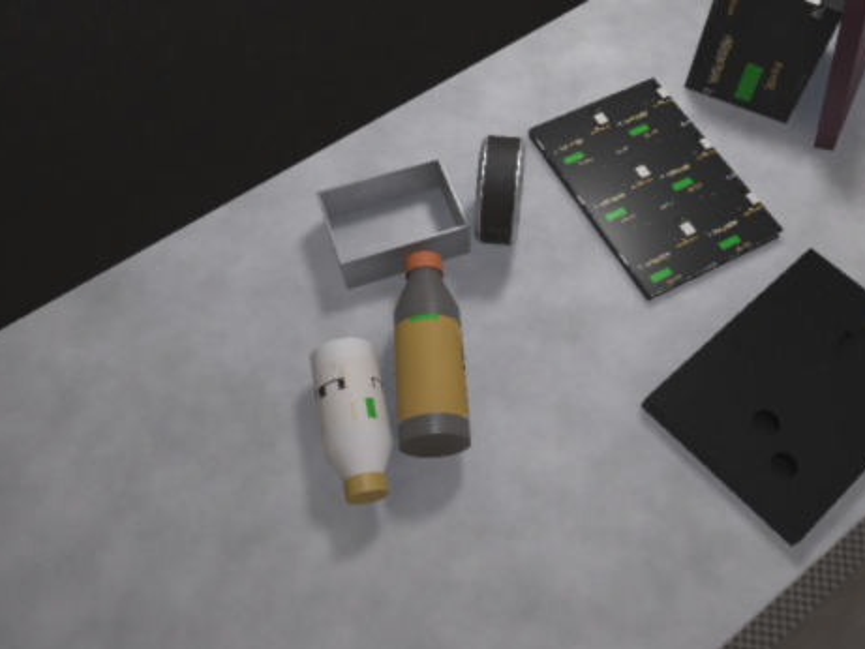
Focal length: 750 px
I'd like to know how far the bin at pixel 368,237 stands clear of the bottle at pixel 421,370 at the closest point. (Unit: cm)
0.8
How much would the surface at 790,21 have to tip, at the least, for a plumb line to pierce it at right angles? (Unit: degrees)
90
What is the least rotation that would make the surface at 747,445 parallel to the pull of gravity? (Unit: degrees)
90
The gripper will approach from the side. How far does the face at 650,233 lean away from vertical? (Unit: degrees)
90
